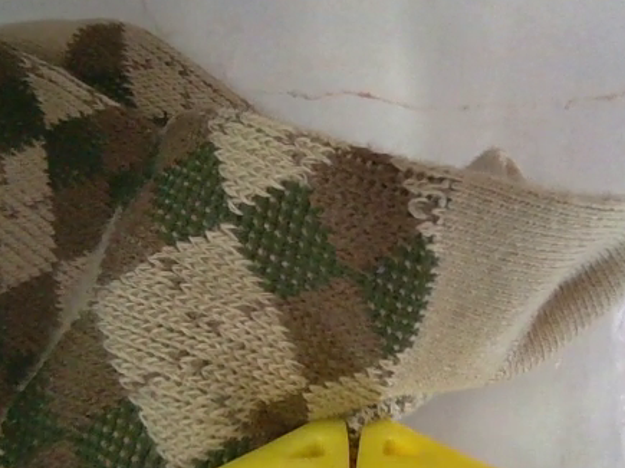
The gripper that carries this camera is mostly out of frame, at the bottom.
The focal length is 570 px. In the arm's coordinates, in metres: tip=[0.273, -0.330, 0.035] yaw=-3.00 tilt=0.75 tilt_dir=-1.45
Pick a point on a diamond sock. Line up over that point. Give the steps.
Diamond sock: pixel (244, 272)
Going straight down, the gripper lands at: (353, 446)
Gap right in the image ≈ -0.015 m
Gap up in the image ≈ 0.024 m
Image right, in the arm's axes = (cos(yaw), sin(yaw)) = (cos(-3.00), sin(-3.00)) = (-0.990, -0.141)
Image up, in the arm's axes = (-sin(yaw), cos(yaw)) = (0.141, -0.990)
Move = gap right × image right + gap up × image up = -0.015 × (-0.990, -0.141) + 0.024 × (0.141, -0.990) = (0.018, -0.022) m
New position = tip + move = (0.273, -0.330) + (0.018, -0.022) = (0.291, -0.352) m
Distance to move = √(0.018² + (-0.022)²) = 0.028 m
Lined up to begin with (within 0.02 m)? 0.028 ≥ 0.02, so no
